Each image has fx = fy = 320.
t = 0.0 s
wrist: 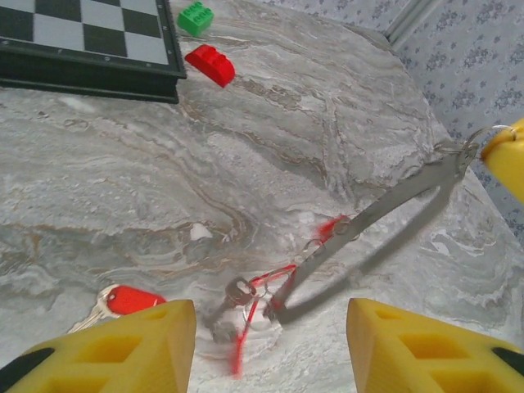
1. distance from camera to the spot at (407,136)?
0.58 m
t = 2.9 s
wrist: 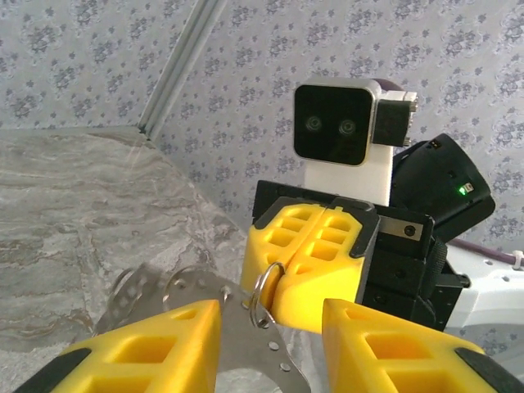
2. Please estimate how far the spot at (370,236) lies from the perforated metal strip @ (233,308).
0.07 m
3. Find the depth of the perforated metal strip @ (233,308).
0.11 m
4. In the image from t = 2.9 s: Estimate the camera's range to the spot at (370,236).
0.14 m
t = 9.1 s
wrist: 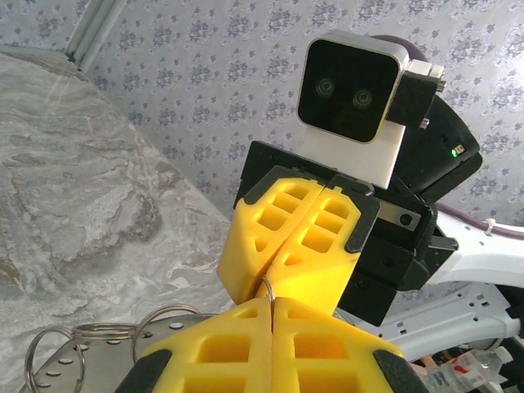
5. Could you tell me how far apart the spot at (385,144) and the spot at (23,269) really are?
0.40 m
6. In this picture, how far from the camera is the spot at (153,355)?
0.06 m
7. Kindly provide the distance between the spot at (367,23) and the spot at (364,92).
0.55 m
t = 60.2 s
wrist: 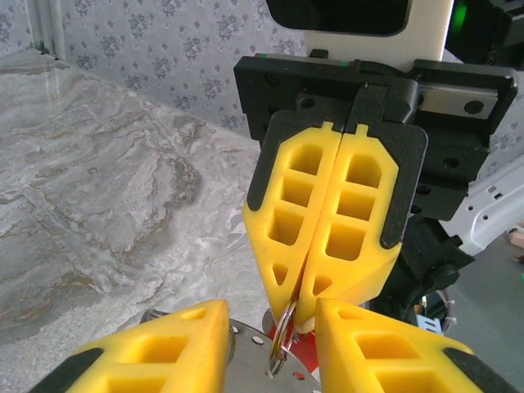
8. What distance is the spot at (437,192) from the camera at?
0.14 m
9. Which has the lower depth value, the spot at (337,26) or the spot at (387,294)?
The spot at (337,26)
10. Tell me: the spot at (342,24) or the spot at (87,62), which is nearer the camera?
The spot at (342,24)
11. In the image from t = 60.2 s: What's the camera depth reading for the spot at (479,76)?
0.11 m
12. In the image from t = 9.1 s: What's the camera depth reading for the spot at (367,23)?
0.60 m
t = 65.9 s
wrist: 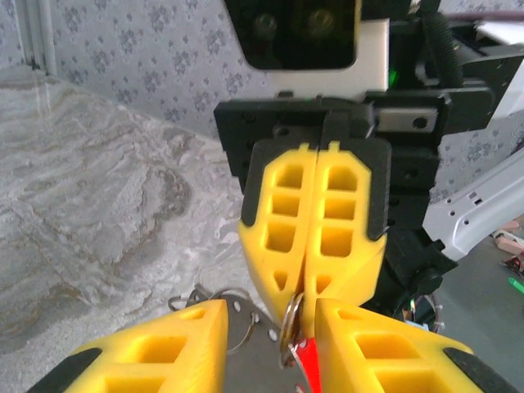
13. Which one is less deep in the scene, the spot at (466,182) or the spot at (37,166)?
The spot at (37,166)
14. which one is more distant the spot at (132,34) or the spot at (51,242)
The spot at (132,34)
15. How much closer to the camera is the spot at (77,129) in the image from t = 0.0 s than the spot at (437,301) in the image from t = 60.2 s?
0.20 m
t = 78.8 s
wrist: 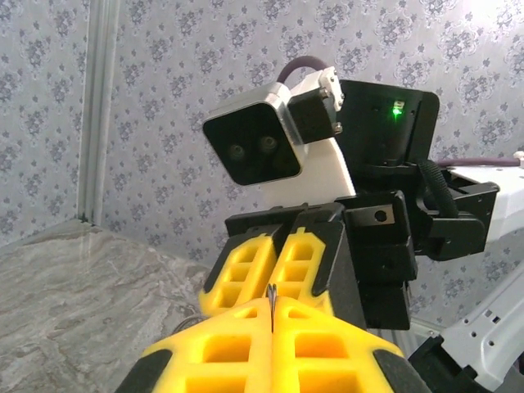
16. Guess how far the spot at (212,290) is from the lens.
0.14 m
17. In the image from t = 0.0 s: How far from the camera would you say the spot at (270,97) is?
0.46 m
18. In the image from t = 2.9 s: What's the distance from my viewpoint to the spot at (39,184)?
0.51 m
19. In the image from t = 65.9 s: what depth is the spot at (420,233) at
0.40 m
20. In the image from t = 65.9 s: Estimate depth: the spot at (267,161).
0.13 m
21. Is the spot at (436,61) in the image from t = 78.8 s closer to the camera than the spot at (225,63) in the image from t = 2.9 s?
Yes
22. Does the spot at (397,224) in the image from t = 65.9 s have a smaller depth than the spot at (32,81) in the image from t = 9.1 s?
Yes
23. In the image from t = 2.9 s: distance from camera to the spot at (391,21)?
0.60 m
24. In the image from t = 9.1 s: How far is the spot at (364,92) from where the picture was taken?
0.15 m
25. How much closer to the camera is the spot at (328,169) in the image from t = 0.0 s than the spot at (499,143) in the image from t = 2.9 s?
0.13 m
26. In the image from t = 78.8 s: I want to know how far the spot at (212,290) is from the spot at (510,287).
0.39 m
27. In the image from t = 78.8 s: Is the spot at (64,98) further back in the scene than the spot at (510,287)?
Yes
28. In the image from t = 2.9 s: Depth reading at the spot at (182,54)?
0.77 m
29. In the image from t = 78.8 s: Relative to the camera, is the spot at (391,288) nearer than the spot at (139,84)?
Yes
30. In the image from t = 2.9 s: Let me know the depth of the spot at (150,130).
0.87 m
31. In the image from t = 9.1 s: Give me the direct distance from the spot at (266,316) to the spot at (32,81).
0.67 m
